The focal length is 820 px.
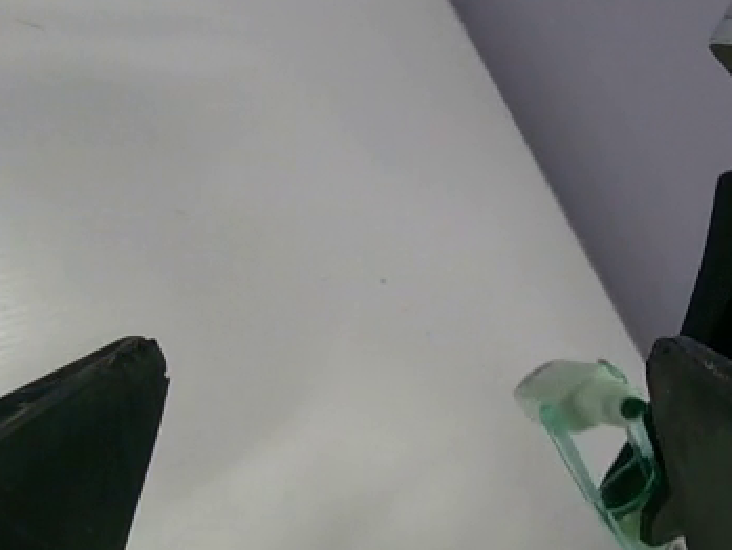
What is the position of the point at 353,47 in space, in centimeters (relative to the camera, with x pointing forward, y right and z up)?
(58.3, -0.8, 16.2)

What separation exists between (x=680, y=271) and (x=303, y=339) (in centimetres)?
46.5

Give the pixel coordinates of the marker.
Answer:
[598,450]

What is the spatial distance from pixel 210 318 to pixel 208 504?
0.09 m

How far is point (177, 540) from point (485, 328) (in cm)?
28.3

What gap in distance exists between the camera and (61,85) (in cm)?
37.6

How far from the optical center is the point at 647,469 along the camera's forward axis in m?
0.25

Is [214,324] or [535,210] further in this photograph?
[535,210]

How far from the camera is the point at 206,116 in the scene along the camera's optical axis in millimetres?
437

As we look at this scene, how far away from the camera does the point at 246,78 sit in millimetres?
476

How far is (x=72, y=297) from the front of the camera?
33.5 centimetres

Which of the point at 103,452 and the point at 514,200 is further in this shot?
the point at 514,200

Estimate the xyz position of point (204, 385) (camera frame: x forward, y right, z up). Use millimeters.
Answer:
(363, -69, -48)

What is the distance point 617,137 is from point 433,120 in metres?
0.23

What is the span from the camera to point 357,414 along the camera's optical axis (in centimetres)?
42.4

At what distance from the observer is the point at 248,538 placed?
346mm

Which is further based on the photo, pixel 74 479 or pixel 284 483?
pixel 284 483

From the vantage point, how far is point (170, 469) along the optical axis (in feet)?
1.09
